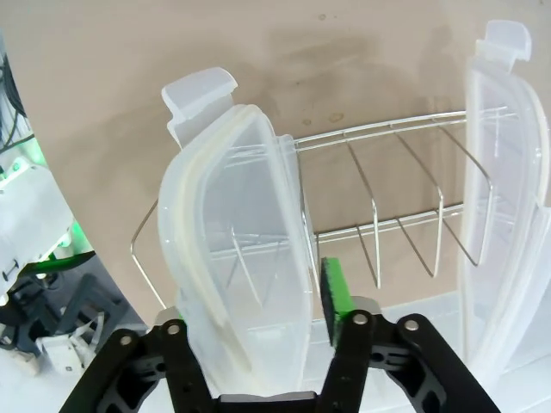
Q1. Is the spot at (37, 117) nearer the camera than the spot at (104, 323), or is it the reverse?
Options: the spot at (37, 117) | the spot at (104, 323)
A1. the spot at (37, 117)

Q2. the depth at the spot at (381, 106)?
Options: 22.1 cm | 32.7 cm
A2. 22.1 cm

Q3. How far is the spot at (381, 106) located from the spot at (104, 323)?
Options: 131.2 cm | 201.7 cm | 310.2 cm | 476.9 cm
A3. 201.7 cm

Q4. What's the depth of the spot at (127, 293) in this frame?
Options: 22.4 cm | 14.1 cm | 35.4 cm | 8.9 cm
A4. 35.4 cm

